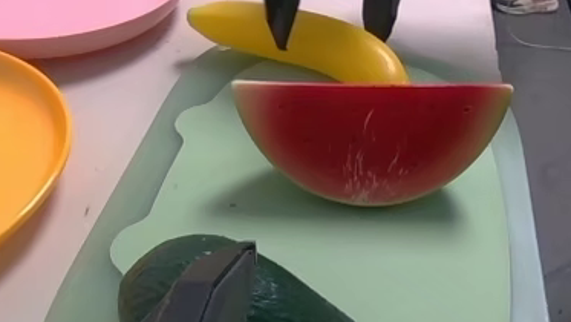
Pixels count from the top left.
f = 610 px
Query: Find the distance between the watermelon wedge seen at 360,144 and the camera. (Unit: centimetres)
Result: ~28.2 centimetres
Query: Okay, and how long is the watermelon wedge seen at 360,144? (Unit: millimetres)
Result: ~115 millimetres
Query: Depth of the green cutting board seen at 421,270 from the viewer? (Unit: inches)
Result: ~11.5 inches
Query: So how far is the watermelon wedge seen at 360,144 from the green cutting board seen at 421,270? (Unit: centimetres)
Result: ~6.6 centimetres
